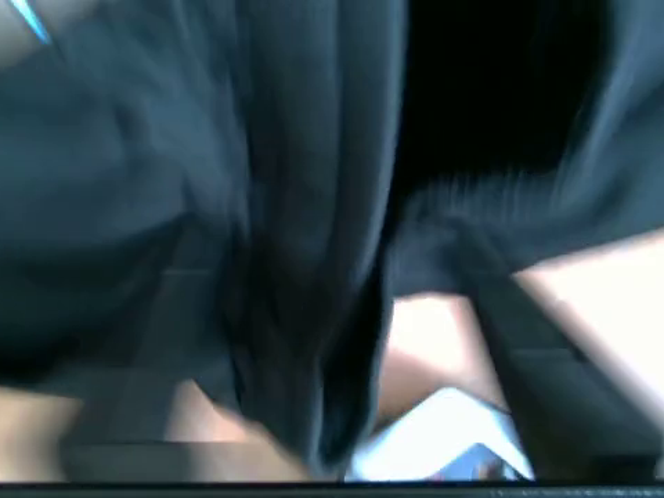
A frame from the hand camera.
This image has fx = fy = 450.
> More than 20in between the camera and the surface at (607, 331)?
yes
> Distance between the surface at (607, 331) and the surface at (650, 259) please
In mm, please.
My estimate is 247mm.
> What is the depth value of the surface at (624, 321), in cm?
Close to 125.0cm.
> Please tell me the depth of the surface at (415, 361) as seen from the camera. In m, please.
1.191m from the camera.
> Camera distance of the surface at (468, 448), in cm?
About 90.5cm.
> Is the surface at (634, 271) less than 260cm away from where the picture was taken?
yes
